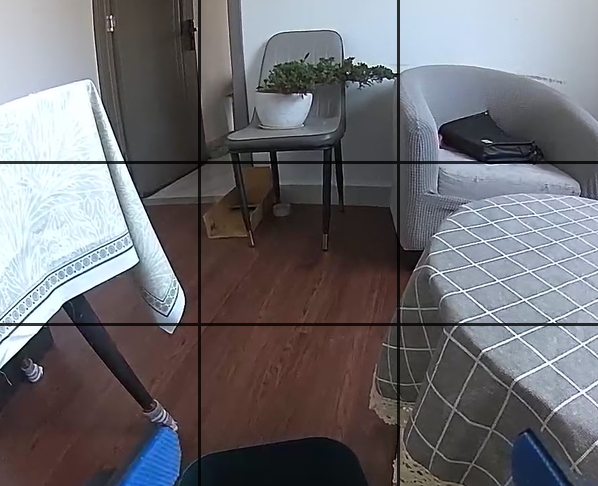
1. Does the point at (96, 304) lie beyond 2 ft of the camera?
yes
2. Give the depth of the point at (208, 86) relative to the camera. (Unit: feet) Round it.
9
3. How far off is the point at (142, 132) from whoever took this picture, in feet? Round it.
8
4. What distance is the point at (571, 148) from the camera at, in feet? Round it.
4
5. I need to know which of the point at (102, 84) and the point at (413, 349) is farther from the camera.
point at (102, 84)
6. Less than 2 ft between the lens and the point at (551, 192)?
no
